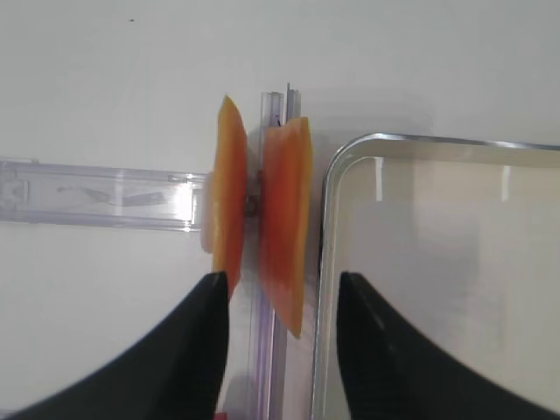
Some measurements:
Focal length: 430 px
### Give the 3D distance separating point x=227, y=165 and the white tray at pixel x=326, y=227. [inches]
4.3 inches.

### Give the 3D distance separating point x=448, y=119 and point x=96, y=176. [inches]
8.2 inches.

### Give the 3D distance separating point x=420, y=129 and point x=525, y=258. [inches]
3.9 inches.

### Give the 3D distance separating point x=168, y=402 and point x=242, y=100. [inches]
8.1 inches.

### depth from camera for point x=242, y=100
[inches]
9.8 inches.

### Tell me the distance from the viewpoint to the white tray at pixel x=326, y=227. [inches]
9.9 inches.

